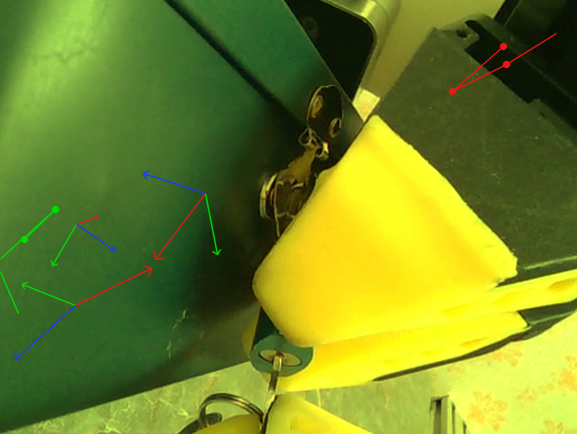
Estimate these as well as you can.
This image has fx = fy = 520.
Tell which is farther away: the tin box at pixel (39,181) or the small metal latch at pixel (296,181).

small metal latch

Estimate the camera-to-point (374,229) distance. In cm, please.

8.5

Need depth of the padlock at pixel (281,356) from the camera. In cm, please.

9.5

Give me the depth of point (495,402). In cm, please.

69.7

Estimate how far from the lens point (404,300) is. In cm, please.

8.2

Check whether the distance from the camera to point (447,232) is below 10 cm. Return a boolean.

true

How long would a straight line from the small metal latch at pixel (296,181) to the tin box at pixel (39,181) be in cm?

5.7

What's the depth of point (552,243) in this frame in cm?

8.7

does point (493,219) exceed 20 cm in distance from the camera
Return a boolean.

false

